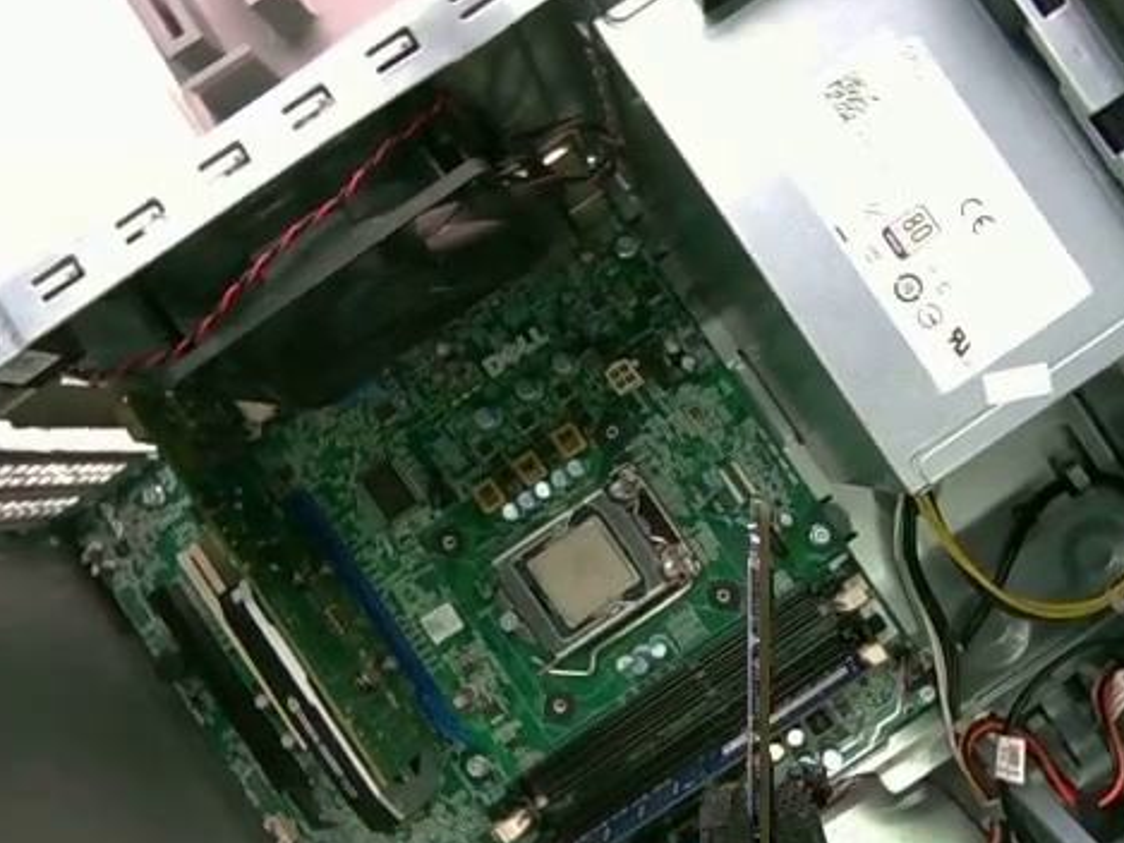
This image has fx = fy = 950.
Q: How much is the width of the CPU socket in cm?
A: Approx. 6.6 centimeters.
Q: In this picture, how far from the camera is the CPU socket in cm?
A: Approx. 35.5 centimeters.
